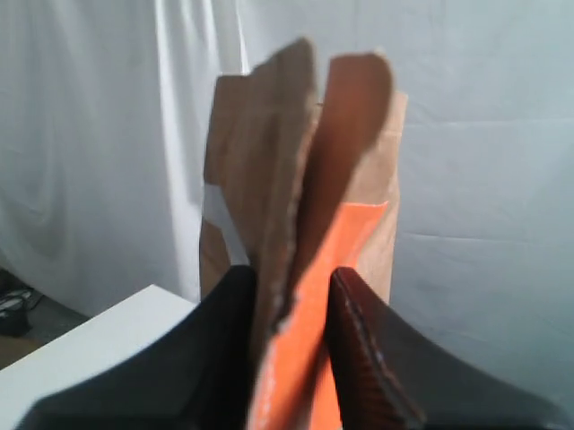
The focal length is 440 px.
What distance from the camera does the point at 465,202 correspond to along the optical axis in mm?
915

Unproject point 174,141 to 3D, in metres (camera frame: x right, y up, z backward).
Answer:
(-0.294, 0.149, -1.167)

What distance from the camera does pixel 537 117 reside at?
0.784 meters

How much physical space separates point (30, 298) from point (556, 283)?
253.7 cm

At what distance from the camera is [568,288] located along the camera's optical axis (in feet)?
2.831

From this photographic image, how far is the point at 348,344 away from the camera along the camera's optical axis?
0.299 feet

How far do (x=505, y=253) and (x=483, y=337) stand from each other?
8.65 inches

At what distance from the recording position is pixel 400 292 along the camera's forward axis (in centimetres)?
108.9

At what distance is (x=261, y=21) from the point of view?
3.294 ft

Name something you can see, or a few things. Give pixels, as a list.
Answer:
- coffee pouch [277,171]

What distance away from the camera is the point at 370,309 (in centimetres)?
9.1

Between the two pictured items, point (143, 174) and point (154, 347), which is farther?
point (143, 174)

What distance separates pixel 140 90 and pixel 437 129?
2.481 ft

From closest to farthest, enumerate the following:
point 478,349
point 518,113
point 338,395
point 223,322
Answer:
point 223,322 → point 338,395 → point 518,113 → point 478,349

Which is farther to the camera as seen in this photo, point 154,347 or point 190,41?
point 190,41

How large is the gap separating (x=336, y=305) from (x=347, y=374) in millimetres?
16

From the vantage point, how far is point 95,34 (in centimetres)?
121.0

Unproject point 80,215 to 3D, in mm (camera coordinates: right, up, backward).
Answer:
(-758, -66, -1641)
